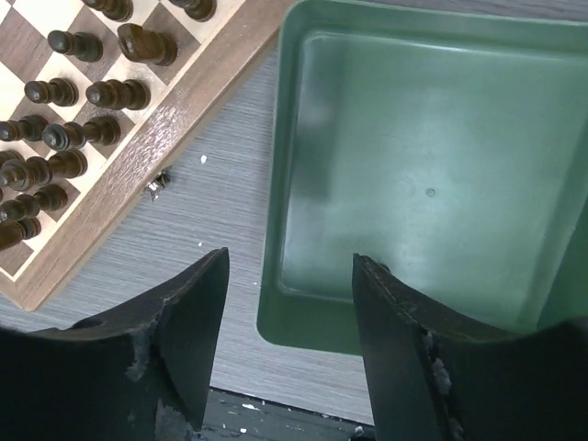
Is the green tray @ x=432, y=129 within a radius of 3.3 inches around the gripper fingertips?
No.

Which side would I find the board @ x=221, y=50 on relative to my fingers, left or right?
Left.

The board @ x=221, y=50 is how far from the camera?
7.7 inches.

